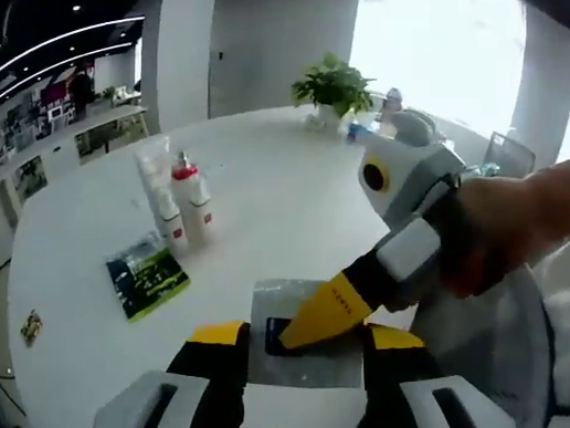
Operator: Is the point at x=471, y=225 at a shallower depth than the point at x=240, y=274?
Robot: yes
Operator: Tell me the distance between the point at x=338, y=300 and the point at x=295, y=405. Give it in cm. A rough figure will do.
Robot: 20 cm
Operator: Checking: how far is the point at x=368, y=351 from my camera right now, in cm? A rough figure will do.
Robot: 8 cm
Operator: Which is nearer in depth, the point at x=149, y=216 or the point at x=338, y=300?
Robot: the point at x=338, y=300
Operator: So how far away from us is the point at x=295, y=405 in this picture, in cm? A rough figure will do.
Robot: 19 cm
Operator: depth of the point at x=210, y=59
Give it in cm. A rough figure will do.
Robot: 285 cm
